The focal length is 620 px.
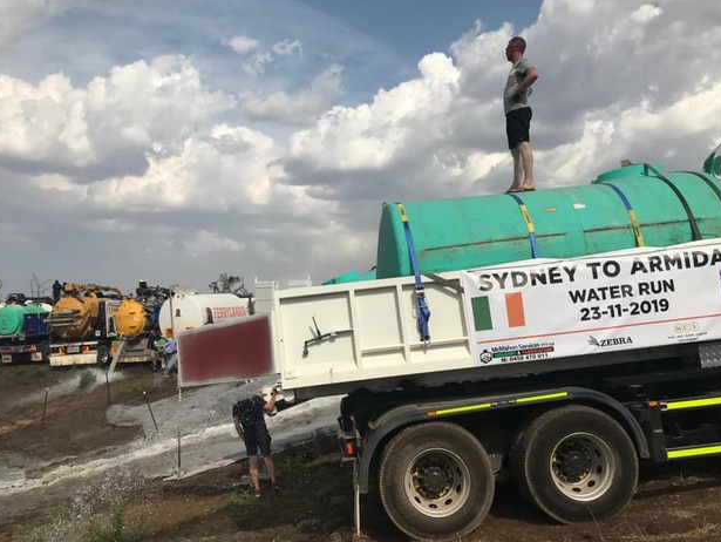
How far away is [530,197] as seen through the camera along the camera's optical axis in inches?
233

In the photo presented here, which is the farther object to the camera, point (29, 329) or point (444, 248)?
point (29, 329)

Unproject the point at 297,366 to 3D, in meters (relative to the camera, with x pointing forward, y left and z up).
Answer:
(5.30, 0.54, -0.82)

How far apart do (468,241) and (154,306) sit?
2022 centimetres

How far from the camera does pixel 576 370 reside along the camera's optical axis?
5800 millimetres

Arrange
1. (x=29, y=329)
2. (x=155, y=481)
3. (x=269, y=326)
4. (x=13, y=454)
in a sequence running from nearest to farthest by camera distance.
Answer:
(x=269, y=326) < (x=155, y=481) < (x=13, y=454) < (x=29, y=329)

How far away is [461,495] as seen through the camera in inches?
208

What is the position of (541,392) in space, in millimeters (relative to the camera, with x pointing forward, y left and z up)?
(5383, -1564, -1052)

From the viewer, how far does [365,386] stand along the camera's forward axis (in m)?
5.45

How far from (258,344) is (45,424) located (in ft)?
44.1

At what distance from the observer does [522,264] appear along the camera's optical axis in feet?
17.8

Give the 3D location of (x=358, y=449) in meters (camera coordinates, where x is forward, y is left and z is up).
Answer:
(5.39, 0.02, -1.55)

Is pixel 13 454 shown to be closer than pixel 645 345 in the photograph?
No

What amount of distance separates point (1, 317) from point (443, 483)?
25.0 meters

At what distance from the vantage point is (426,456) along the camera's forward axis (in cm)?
532

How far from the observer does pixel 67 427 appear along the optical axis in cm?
1526

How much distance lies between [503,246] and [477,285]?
0.52 m

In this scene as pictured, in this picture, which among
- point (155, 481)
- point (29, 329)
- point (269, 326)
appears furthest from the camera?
point (29, 329)

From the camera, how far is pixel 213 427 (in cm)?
1224

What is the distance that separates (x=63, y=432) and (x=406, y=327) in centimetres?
1268

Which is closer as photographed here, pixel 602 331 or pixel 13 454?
pixel 602 331

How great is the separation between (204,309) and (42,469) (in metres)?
11.2

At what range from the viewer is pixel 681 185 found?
5925 millimetres
